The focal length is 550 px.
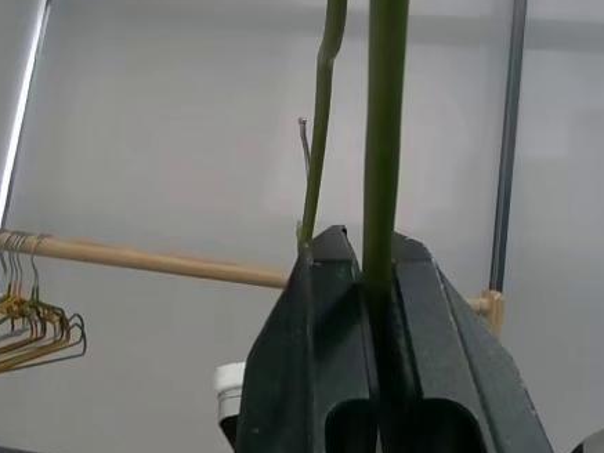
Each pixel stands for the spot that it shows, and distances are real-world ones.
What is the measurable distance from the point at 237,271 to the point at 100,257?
0.187 metres

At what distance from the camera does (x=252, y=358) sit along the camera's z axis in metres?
0.070

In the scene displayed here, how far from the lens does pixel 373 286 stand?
0.248 feet

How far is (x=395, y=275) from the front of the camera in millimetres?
75

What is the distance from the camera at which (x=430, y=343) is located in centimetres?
6.7

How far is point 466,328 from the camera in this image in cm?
7.0

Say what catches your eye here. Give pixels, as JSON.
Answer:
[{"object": "wire", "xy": [390, 90]}]

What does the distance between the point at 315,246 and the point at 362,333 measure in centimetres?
1.9

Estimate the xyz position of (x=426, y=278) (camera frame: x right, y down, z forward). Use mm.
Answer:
(17, 7, 75)

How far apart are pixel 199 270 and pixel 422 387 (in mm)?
724

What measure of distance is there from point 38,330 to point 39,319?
1.6cm

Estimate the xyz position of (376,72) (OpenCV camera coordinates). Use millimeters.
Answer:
(9, -19, 65)

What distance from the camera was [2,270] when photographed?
71.9cm

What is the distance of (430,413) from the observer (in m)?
0.062

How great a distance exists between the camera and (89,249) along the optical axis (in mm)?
735
